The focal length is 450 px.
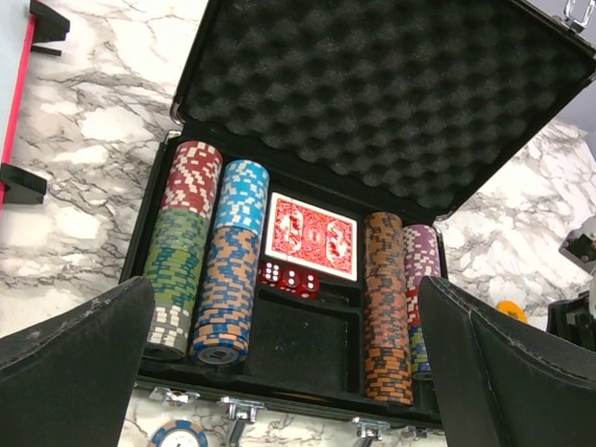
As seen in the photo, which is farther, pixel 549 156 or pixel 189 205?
pixel 549 156

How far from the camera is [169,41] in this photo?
1.577ft

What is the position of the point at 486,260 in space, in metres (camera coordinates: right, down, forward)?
(0.232, 0.046, 0.552)

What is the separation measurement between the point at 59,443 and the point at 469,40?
36.5 cm

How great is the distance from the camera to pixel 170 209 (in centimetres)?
33.7

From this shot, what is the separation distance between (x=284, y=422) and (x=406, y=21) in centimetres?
31.6

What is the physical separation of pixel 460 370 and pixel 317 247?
11.74 inches

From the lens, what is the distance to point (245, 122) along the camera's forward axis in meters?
0.40

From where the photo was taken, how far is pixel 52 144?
1.204ft

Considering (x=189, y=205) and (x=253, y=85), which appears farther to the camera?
(x=253, y=85)

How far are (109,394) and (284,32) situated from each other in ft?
0.97

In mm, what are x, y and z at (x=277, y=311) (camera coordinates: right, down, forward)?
(-17, 73, 379)

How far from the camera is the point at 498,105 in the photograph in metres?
0.39

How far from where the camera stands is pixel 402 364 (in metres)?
0.36

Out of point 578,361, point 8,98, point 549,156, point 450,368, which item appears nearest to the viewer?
point 578,361

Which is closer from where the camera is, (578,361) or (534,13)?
(578,361)

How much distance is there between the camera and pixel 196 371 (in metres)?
0.29

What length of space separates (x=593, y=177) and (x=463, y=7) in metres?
0.64

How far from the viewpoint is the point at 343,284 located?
0.41 m

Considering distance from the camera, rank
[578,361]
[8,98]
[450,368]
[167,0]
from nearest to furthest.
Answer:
[578,361] → [450,368] → [8,98] → [167,0]

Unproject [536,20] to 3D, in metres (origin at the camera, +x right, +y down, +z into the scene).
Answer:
(0.177, -0.151, 0.332)

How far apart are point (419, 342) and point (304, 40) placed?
0.879 feet

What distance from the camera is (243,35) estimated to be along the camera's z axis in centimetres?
34.3
